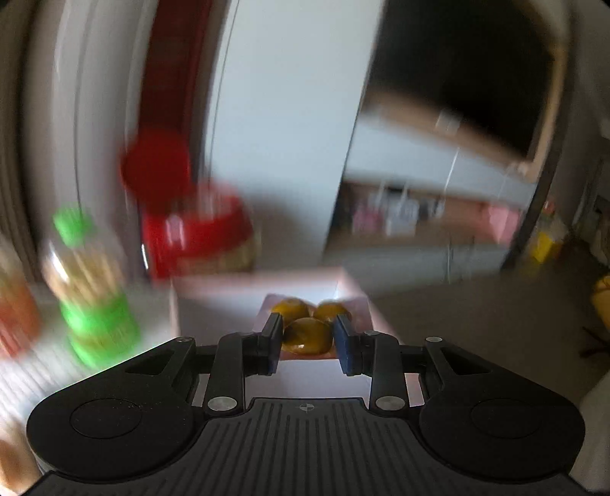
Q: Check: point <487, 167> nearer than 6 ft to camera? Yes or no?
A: yes
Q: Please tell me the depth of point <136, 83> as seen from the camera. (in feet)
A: 1.6
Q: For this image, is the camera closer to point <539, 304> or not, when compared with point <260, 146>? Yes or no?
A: no
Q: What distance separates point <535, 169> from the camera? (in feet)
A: 5.0
